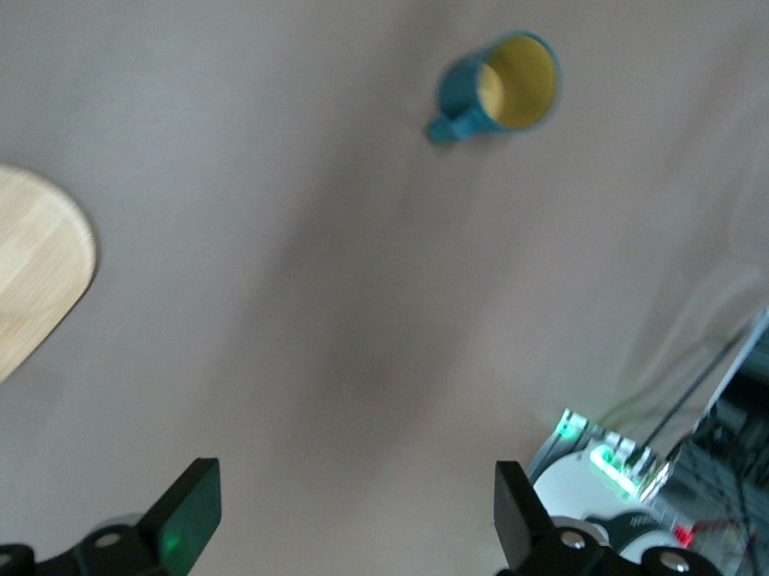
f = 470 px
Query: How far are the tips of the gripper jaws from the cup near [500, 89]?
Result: 43 cm away.
